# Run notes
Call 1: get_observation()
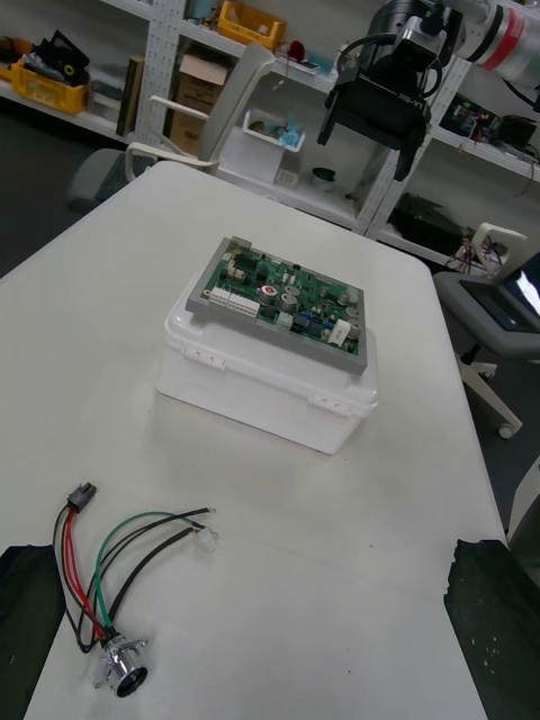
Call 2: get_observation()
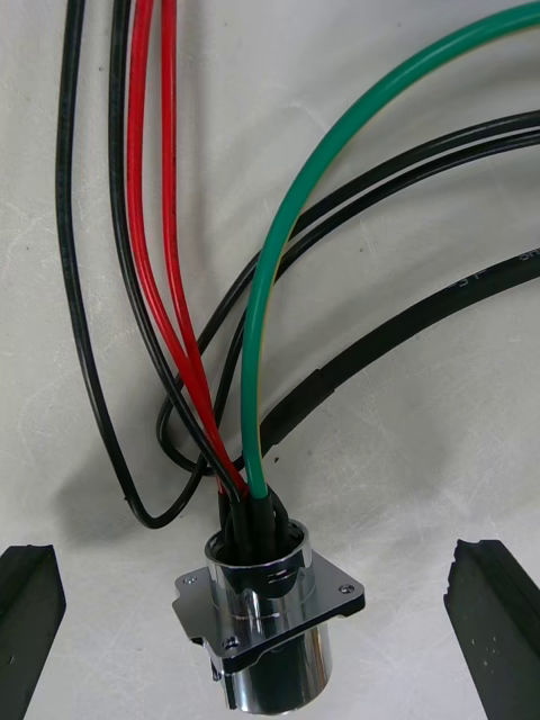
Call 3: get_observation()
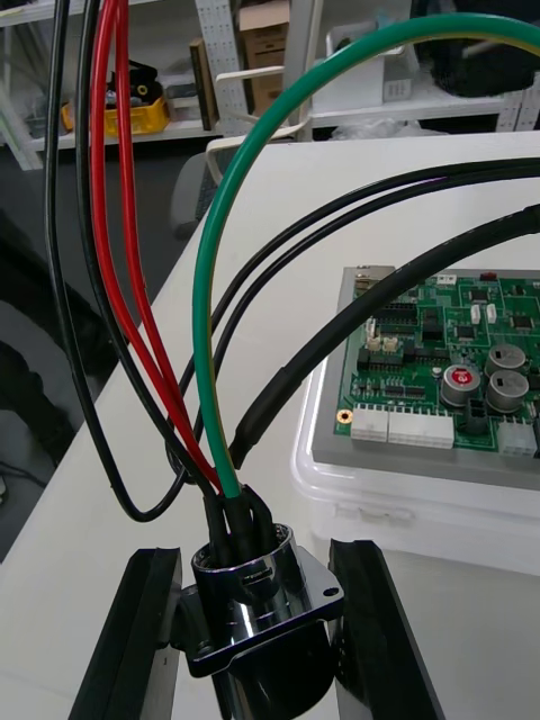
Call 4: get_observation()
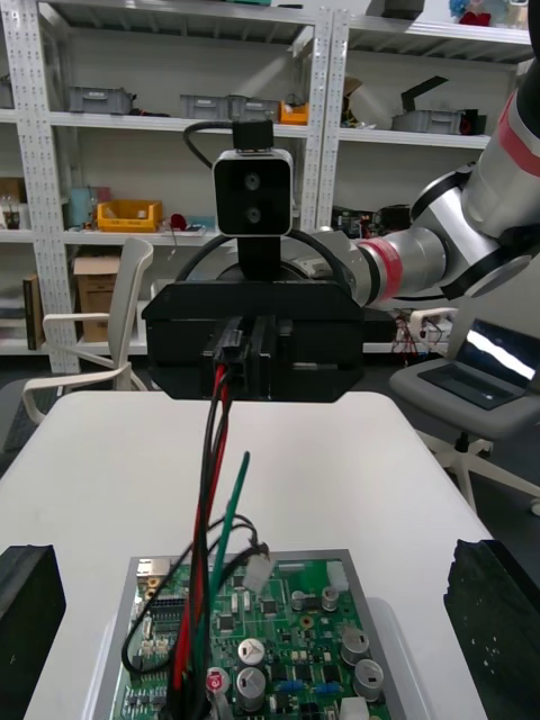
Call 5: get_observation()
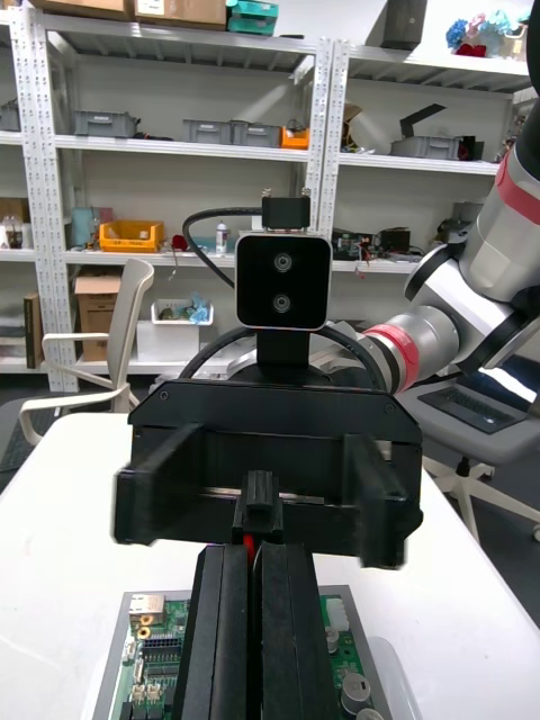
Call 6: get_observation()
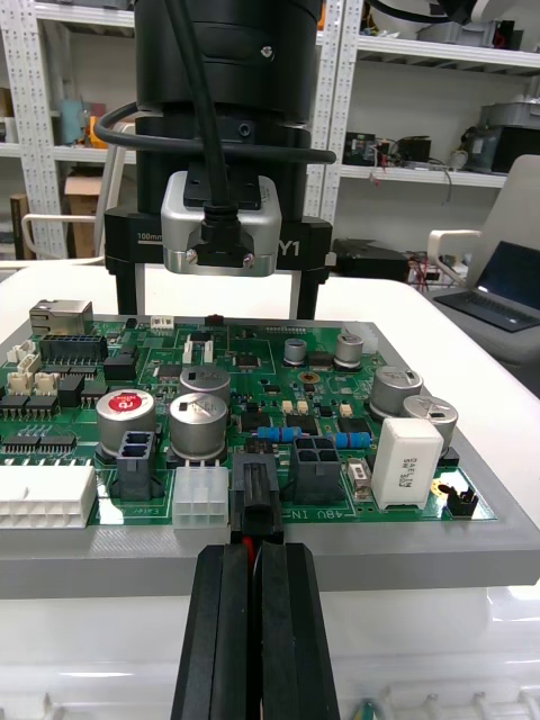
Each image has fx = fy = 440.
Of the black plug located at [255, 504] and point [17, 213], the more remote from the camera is point [17, 213].
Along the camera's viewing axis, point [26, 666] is 12 cm out.
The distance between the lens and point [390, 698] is 13 cm.
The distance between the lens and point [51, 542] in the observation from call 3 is 38 cm.
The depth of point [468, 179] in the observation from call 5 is 292 cm.
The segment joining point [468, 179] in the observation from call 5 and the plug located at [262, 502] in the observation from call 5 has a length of 334 cm.
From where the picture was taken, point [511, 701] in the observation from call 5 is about 44 cm away.
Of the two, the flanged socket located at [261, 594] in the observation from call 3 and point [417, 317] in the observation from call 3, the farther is point [417, 317] in the observation from call 3.
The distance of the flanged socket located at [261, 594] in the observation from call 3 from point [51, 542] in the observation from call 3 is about 36 cm.
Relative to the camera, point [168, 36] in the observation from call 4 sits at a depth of 248 cm.
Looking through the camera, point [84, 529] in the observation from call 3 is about 38 cm away.
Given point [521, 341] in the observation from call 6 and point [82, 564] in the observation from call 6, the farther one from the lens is point [521, 341] in the observation from call 6.
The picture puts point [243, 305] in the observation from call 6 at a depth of 69 cm.
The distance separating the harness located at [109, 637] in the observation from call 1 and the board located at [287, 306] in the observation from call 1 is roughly 33 cm.
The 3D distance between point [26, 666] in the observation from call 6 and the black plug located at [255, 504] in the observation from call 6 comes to 8 cm.
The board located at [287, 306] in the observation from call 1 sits 47 cm from the camera.
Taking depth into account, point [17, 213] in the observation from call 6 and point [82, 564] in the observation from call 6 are 257 cm apart.
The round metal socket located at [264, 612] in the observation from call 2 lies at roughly 8 cm from the camera.
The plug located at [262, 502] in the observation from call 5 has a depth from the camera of 12 cm.
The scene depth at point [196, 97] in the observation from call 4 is 228 cm.
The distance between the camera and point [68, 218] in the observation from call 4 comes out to 251 cm.
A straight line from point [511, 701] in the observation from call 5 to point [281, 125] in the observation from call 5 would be 292 cm long.
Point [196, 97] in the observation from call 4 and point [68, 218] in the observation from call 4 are 98 cm apart.
